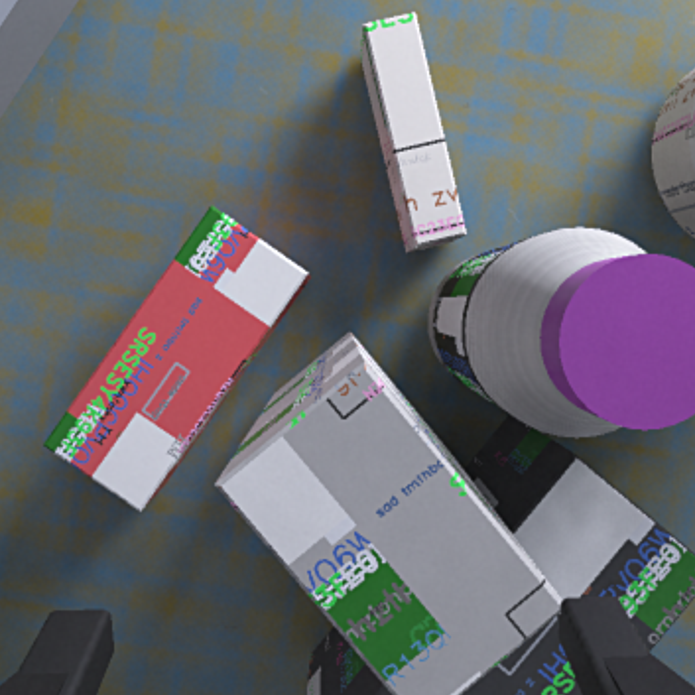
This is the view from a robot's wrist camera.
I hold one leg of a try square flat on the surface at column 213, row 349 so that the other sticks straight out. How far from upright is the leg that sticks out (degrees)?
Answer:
0 degrees
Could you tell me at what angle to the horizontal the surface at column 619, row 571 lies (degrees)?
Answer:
0 degrees
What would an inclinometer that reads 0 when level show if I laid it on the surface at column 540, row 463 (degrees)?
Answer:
90 degrees
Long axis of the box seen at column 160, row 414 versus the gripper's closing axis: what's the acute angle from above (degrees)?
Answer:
54 degrees
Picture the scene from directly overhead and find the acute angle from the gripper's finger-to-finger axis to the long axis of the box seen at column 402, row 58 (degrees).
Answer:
77 degrees
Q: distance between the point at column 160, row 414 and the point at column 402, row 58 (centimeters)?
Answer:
12 centimetres
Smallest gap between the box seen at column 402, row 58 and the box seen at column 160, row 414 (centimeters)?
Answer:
3 centimetres
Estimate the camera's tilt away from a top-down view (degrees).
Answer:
3 degrees
